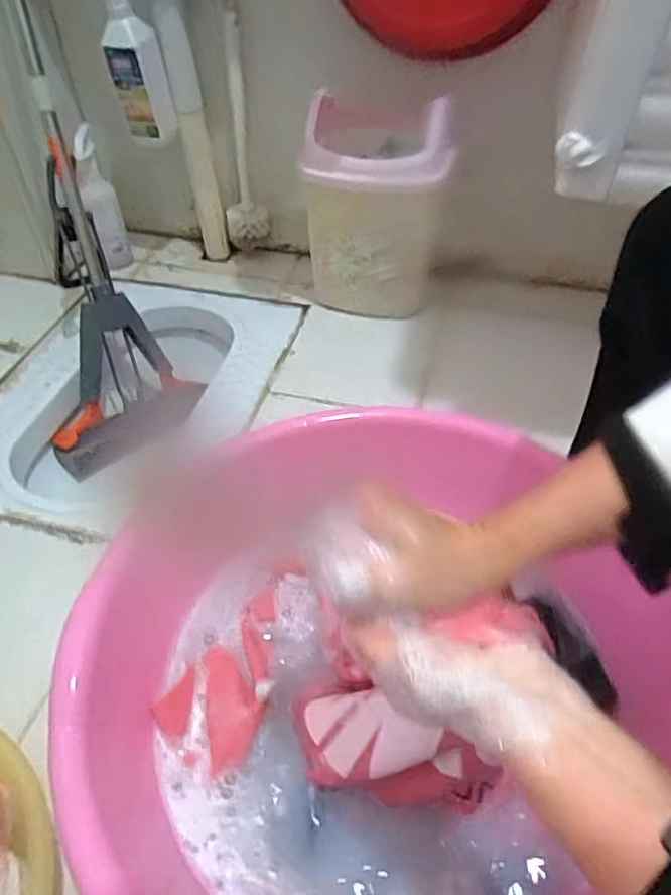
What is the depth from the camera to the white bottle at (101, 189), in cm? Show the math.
Edges: (74, 133), (127, 266)
True span parallel to the image plane ≈ 25.3 cm
Span in the image = √((127 − 74)² + (266 − 133)²) = 143 px
Focal length ≈ 580 px
Distance = focal length × true span ÷ span in the image = 580 × 25.3 ÷ 143 = 102.6 cm
